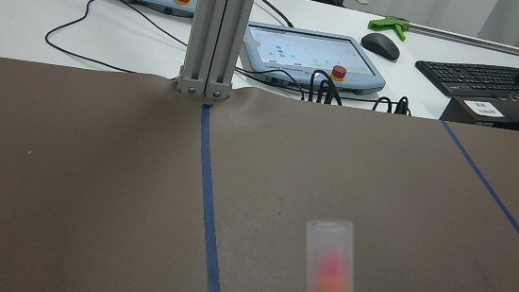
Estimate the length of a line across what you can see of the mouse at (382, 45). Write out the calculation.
True span ≈ 10.2 cm
Edge pixels: (364, 37), (399, 53)
Apparent span = sqrt((399 - 364)^2 + (53 - 37)^2) = 38 px
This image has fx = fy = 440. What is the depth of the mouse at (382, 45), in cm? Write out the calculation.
Depth = focal length * true span / apparent span = 440 * 10.2 / 38 = 118.1 cm
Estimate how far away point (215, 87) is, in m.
0.571
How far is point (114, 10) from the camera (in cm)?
90.9
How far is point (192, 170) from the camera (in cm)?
47.0
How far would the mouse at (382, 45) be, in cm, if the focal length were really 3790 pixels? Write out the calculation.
Depth = focal length * true span / apparent span = 3790 * 10.2 / 38 = 1017.3 cm
